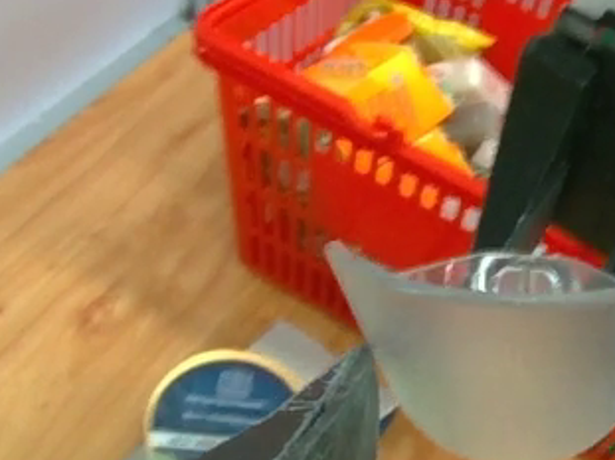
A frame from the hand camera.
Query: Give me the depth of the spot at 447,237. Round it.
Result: Around 22 inches.
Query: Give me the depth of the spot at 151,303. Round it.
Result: Around 28 inches.
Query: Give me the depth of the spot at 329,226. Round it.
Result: Around 25 inches.
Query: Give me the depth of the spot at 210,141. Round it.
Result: Around 34 inches.
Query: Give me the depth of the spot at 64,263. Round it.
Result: Around 29 inches.
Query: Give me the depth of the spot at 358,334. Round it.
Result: Around 28 inches.
